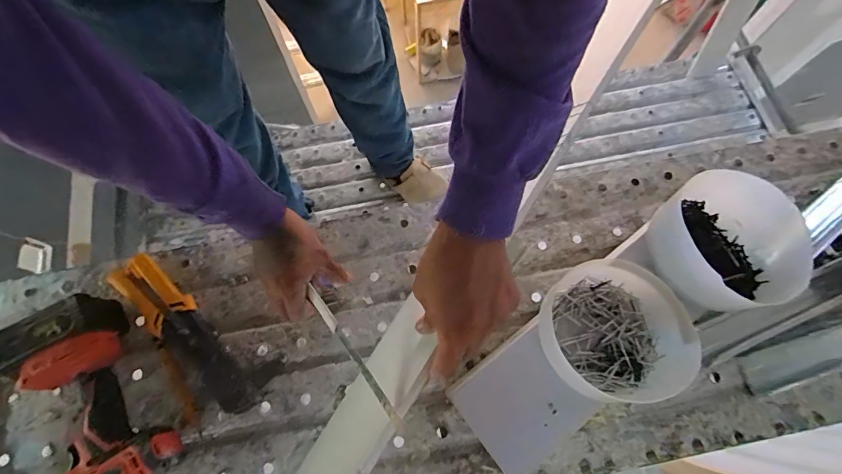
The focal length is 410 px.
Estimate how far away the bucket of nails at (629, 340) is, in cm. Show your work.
Edges: (538, 336), (699, 337)
True span ≈ 18.9 cm
Span in pixels = √((699 - 538)² + (337 - 336)²) = 161 px
Distance = focal length × true span / span in pixels = 410 × 18.9 / 161 = 48.1 cm
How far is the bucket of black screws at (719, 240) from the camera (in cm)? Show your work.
Edges: (645, 237), (810, 237)
True span ≈ 19.9 cm
Span in pixels = 810 - 645 = 165 px
Distance = focal length × true span / span in pixels = 410 × 19.9 / 165 = 49.4 cm
